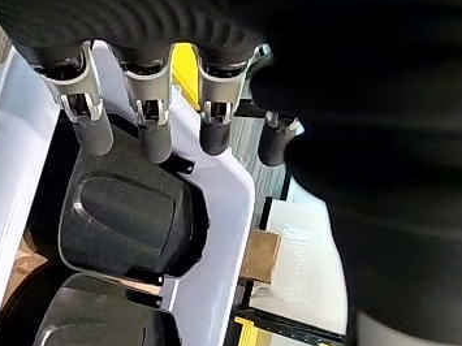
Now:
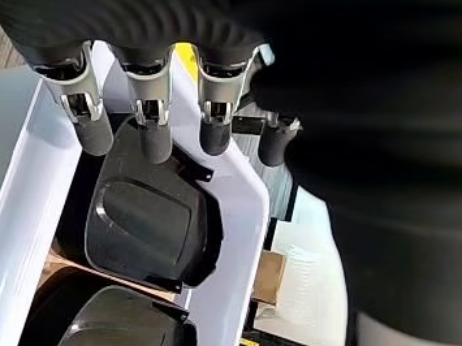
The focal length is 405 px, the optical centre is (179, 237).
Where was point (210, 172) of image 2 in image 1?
[191, 164]
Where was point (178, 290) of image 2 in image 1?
[161, 283]
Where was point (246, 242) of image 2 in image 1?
[232, 231]
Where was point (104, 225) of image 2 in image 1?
[83, 221]
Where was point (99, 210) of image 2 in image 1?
[76, 205]
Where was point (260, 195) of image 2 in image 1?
[246, 185]
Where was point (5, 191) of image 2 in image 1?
out of view
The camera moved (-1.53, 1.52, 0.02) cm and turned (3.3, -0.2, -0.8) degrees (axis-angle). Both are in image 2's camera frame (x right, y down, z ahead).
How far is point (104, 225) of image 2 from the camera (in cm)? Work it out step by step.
In image 1: (83, 221)
Lens distortion: small
With the camera's turn undone = (83, 221) rotated by (-3.3, 0.2, 0.8) degrees = (85, 243)
Shift in x = 85 − 104 = -19 px
Pixels from centre = 85 − 179 = -94 px
Depth = (focal length × move right − pixels from centre × move ahead) ÷ shift = (405 × (-1.53) − (-94) × 0.02) ÷ (-19) = (-619.65 − (-1.88)) ÷ (-19) = -617.77 ÷ (-19) = 32.5 cm
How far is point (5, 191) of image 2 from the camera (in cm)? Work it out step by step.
In image 1: out of view, so can't triangulate
Estimated depth ≈ 17.5 cm
